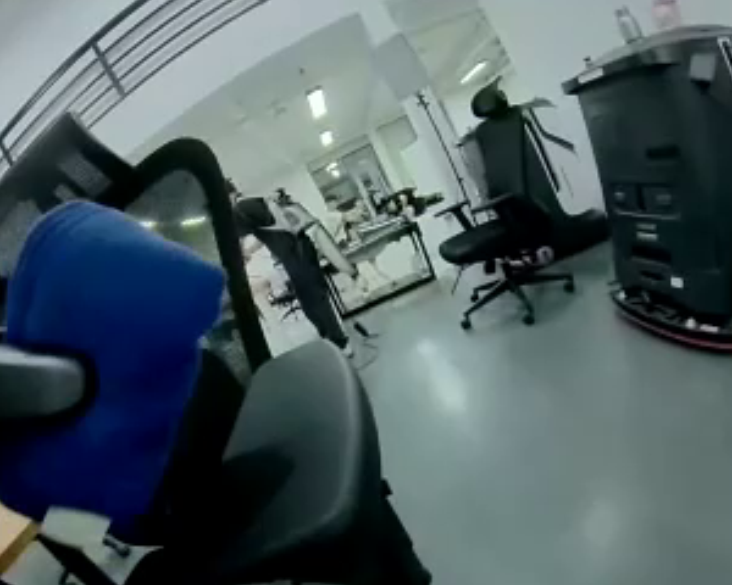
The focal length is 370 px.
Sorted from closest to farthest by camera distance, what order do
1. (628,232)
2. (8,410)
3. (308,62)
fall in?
(8,410) < (628,232) < (308,62)

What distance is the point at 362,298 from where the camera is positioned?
374.2 cm

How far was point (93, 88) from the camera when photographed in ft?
9.890

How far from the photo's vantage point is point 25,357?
0.335 feet

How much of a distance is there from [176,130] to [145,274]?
3954 millimetres

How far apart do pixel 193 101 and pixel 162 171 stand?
10.755ft

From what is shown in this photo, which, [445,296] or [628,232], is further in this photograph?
[445,296]

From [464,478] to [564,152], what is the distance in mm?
2387

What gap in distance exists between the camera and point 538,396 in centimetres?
136.3

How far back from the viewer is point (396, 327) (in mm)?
2749

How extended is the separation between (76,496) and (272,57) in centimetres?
373.0

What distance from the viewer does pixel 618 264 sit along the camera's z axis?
154.5 centimetres

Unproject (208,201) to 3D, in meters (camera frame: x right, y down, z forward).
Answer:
(-0.205, -0.131, 0.480)

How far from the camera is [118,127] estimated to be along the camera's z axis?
307.7 centimetres

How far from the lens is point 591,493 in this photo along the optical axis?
0.867 metres

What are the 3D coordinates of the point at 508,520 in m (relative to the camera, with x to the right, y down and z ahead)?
(0.432, 0.614, 0.898)

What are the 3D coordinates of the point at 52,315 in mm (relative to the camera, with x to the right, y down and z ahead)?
(-112, 2, 106)

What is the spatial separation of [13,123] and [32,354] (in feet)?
16.151

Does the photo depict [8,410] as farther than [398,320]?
No

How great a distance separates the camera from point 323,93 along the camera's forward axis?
4491mm

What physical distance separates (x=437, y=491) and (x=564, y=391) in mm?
628

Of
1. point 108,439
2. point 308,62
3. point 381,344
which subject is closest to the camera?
point 108,439

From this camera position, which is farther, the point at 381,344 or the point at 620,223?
the point at 381,344
